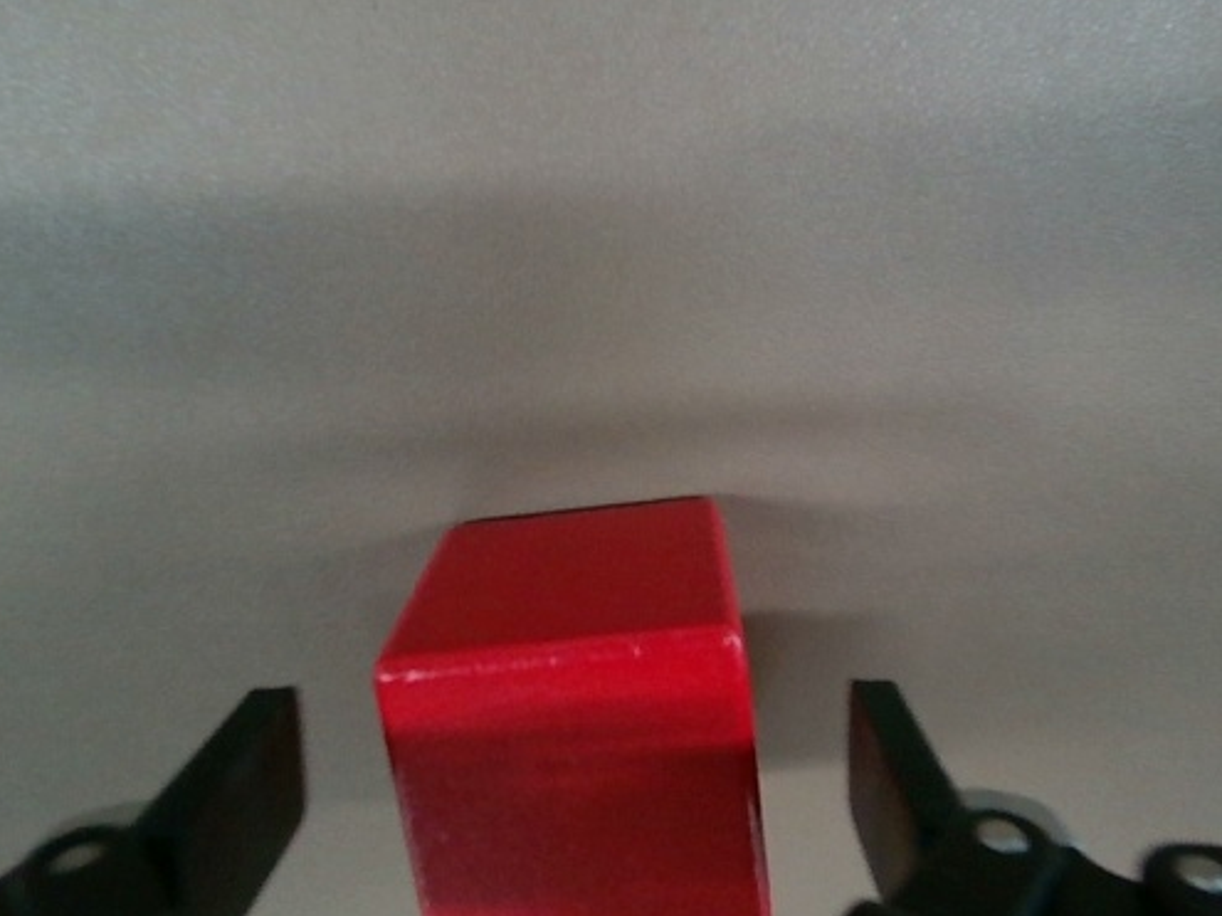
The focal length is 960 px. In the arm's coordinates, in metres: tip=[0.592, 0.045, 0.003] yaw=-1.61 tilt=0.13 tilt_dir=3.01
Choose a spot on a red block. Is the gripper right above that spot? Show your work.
Red block: at (576, 729)
Where the gripper would land: (579, 705)
Error right in the image ≈ 0.003 m
Error up in the image ≈ 0.020 m, ignoring height (the point only appears below the landing spot because of the viewpoint)
Image right, in the arm's axes = (cos(yaw), sin(yaw)) = (cos(-1.61), sin(-1.61)) = (-0.039, -0.999)
Image up, in the arm's axes = (-sin(yaw), cos(yaw)) = (0.999, -0.039)
Move = error right × image right + error up × image up = 0.003 × (-0.039, -0.999) + 0.020 × (0.999, -0.039) = (0.020, -0.004) m
New position = tip + move = (0.592, 0.045) + (0.020, -0.004) = (0.612, 0.041) m
Distance to move = √(0.020² + (-0.004)²) = 0.02040 m
Lined up (within 0.02 m)? 0.02040 ≥ 0.02, so no
